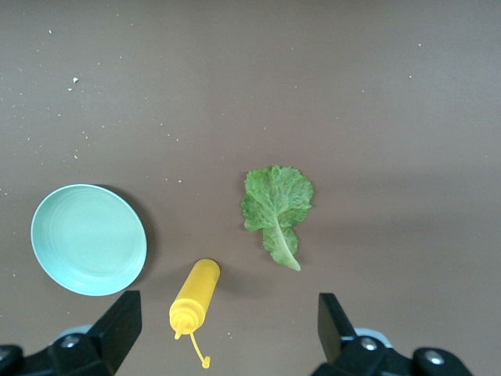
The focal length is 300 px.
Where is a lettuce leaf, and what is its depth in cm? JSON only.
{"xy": [279, 193], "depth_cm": 48.1}
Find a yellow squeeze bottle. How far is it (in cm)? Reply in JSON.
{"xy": [190, 305], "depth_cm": 38.6}
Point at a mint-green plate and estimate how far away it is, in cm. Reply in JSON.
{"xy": [88, 234], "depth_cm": 52.5}
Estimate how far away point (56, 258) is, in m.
0.530
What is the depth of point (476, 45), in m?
0.438
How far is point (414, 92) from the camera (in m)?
0.454
